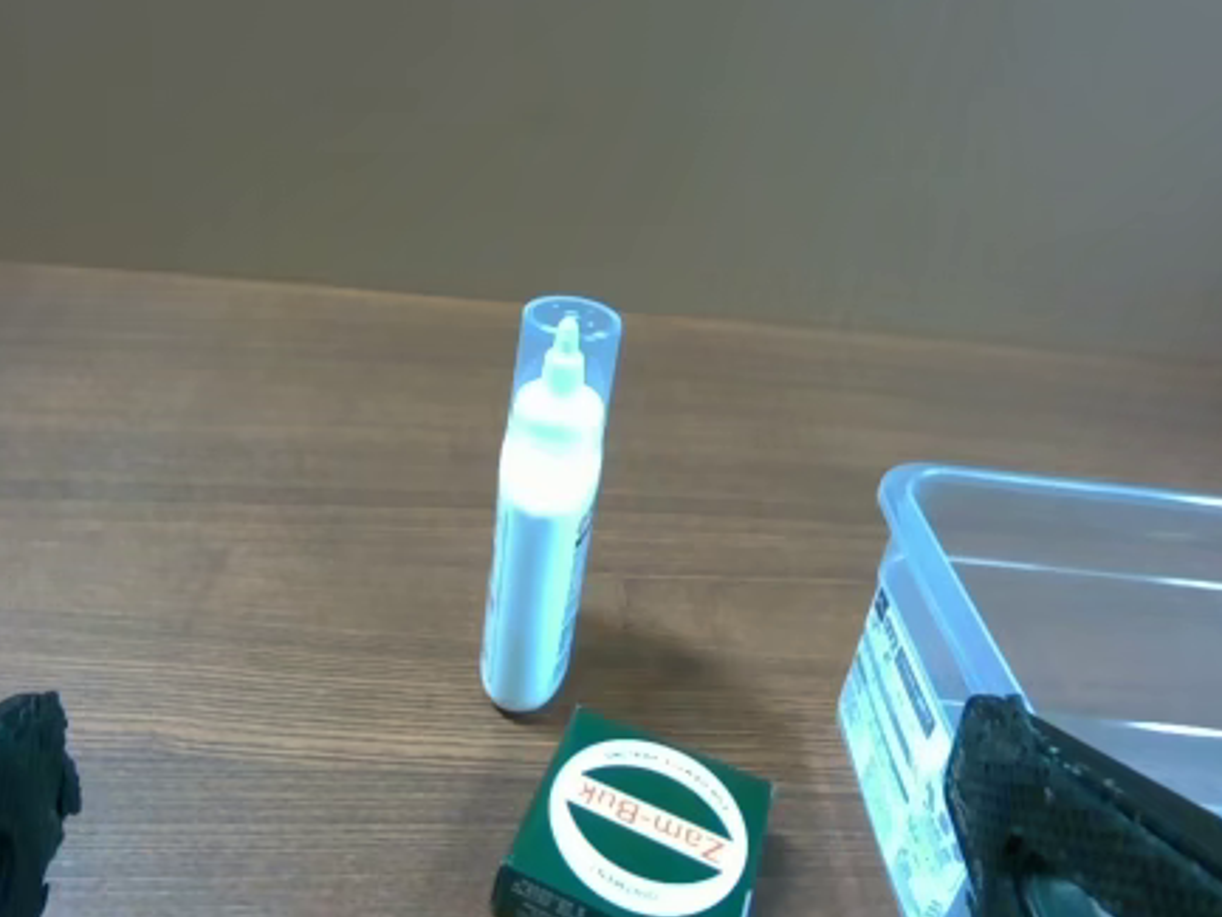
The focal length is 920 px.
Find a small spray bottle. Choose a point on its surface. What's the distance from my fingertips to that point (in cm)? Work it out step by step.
Where the fingertips would meet: at (506, 742), depth ≈ 9.5 cm
Small spray bottle: at (565, 356), depth ≈ 27.1 cm
Ahead = object depth − fingertip depth = 27.1 − 9.5 = 17.6 cm
Right of the fingertips ≈ 1.6 cm
Down from the fingertips ≈ -5.2 cm
Total distance = √(ahead² + right² + down²) = √(17.6² + 1.6² + (-5.2)²) = 18.4 cm
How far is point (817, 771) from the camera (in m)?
0.311
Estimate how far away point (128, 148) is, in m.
0.576
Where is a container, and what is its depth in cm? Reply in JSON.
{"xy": [1195, 622], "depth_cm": 31.1}
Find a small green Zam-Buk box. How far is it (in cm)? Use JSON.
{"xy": [642, 828], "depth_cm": 25.6}
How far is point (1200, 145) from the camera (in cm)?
58.7
